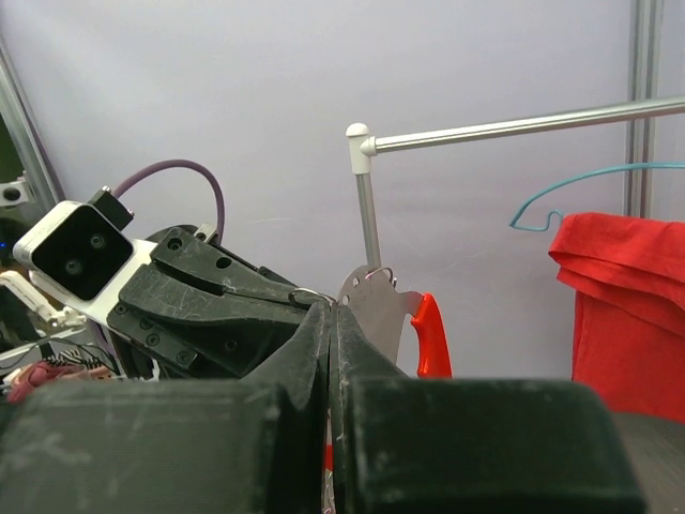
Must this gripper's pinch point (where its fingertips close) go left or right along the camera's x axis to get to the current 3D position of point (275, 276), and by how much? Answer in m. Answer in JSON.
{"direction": "left", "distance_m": 0.033}

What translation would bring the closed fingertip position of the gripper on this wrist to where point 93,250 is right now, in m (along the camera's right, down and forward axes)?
(-0.127, -0.024, 0.073)

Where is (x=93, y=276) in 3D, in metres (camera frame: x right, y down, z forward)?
(-0.130, 0.008, 0.223)

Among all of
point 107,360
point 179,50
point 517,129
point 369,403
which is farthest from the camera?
point 107,360

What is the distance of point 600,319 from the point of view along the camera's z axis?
0.58m

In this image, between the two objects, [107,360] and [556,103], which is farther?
[107,360]

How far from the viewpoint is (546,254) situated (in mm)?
801

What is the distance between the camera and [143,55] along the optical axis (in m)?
0.68

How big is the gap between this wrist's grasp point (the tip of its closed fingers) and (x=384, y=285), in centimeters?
3.6

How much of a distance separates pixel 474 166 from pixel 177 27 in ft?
1.80

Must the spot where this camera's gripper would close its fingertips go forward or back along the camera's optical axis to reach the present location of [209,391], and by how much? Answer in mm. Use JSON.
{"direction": "back", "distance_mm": 116}

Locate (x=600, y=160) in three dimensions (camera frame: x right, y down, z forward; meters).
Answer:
(0.476, -0.183, 0.749)

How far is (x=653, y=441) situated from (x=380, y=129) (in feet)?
2.25

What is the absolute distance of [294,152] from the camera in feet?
2.41

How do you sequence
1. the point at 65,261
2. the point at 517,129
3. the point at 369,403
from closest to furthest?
the point at 369,403 < the point at 65,261 < the point at 517,129

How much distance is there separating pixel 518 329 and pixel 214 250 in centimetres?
77.7

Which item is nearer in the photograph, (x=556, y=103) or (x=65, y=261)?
(x=65, y=261)

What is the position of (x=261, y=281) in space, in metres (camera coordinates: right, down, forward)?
(-0.035, 0.009, 0.195)

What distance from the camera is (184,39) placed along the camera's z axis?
673 mm

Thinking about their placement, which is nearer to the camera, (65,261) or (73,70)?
(65,261)

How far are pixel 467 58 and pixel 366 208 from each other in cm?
34.0

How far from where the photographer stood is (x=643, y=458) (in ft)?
2.14

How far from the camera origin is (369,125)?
72.3 cm

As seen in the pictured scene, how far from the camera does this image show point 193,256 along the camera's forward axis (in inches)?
8.54

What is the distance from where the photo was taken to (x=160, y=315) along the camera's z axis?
0.20 metres

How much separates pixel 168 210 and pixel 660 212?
0.88 metres

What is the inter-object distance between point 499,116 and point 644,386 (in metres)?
0.47
